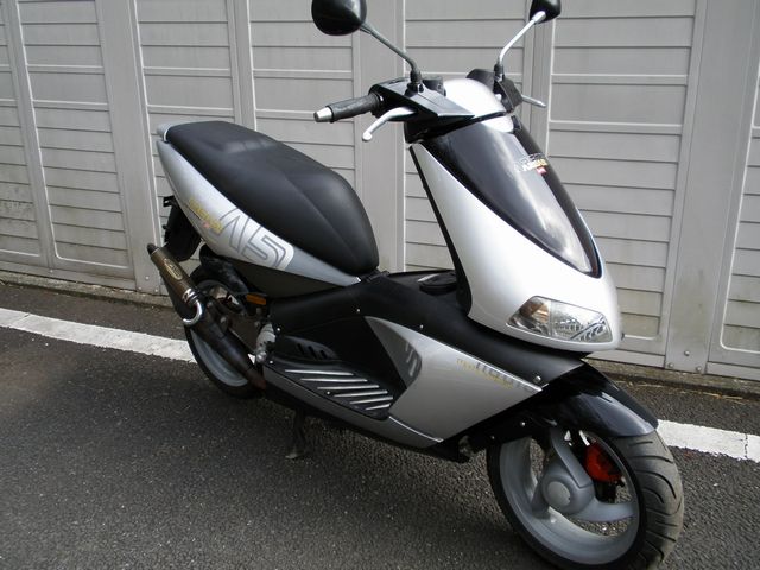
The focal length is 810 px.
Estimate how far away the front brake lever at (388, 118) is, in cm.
165.4
